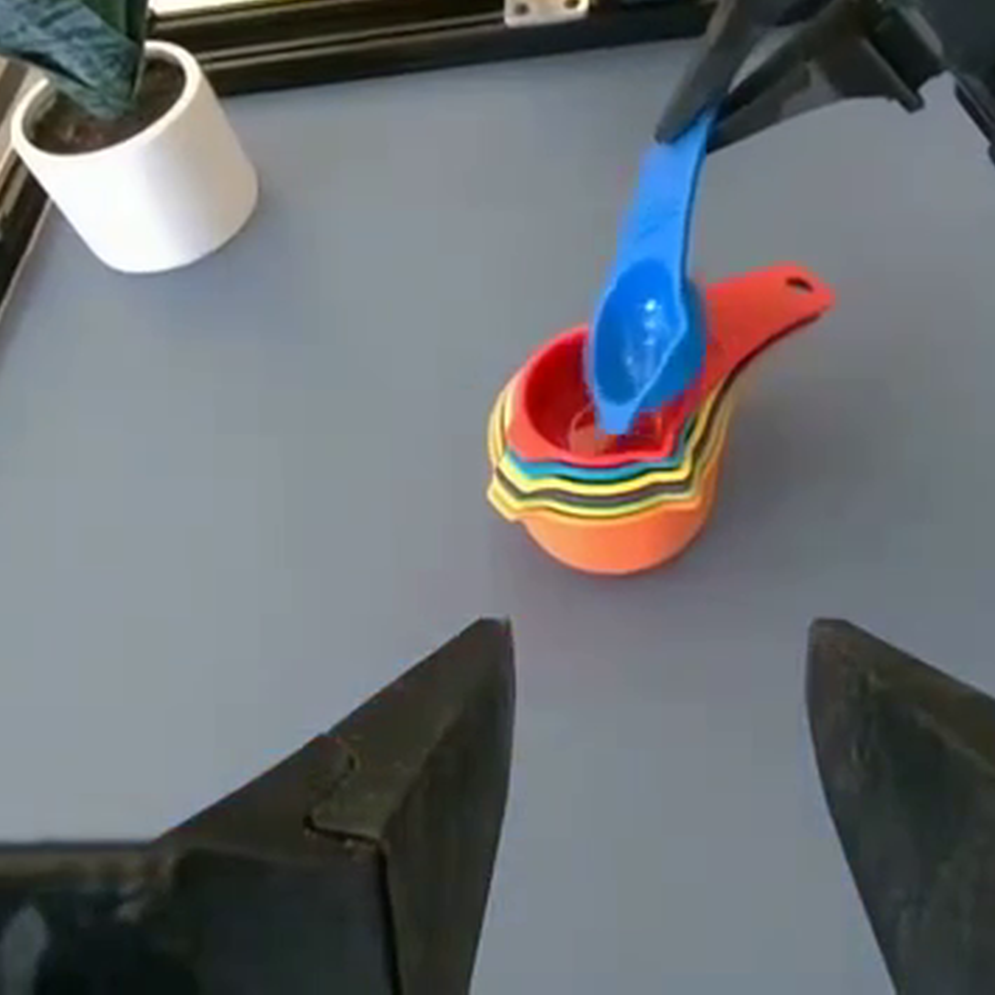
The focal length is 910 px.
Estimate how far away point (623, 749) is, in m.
0.318
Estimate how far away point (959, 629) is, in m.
0.326
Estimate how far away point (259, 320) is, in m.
0.452
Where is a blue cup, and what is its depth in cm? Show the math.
Pixel: (640, 320)
Edges: (642, 425), (652, 148)
Size in pixels = √((652 − 642)² + (425 − 148)²) = 277 px
True size ≈ 9.3 cm
Depth = focal length × true size ÷ size in pixels = 910 × 9.3 ÷ 277 = 30.6 cm
